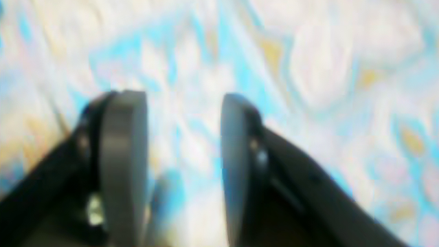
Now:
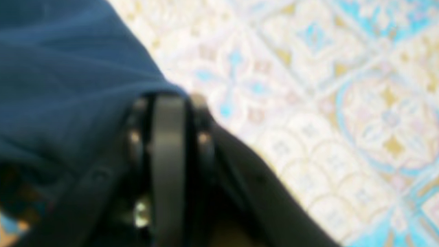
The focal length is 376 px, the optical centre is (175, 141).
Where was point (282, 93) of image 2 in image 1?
out of view
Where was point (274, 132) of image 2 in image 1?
out of view
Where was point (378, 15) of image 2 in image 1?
out of view
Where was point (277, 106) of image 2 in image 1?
out of view
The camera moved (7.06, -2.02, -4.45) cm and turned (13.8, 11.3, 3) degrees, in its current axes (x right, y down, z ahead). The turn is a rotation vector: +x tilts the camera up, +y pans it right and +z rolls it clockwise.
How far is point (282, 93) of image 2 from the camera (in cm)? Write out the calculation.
Match in image 1: out of view, so can't triangulate
Depth by eye ≈ 28.4 cm
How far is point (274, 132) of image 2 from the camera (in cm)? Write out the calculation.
Match in image 1: out of view, so can't triangulate
Depth by eye ≈ 26.8 cm
